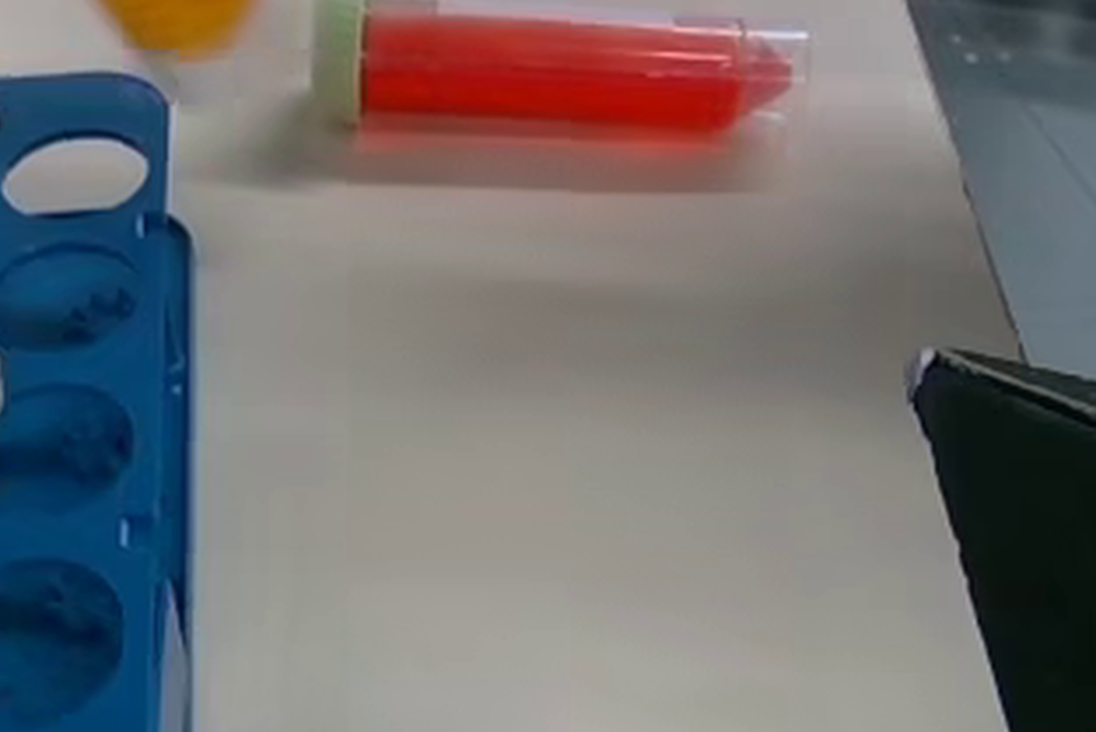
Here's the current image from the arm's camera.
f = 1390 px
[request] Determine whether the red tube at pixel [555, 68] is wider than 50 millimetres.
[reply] no
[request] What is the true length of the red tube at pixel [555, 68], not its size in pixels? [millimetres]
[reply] 113
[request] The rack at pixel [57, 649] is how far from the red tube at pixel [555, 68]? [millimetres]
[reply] 189
